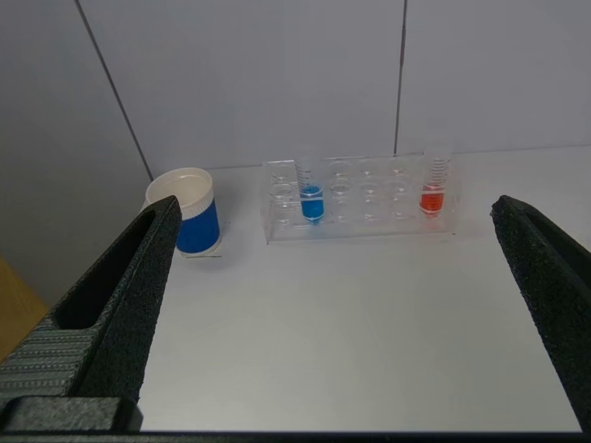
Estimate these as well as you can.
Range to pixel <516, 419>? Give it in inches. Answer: 12.9 inches.
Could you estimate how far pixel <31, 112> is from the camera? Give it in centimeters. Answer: 61.3 centimeters.
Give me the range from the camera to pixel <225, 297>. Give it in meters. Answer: 0.460 meters.
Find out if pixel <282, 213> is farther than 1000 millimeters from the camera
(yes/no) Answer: No.
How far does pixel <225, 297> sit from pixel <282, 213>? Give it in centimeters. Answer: 13.4 centimeters.
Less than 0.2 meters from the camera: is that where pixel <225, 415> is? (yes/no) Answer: No.
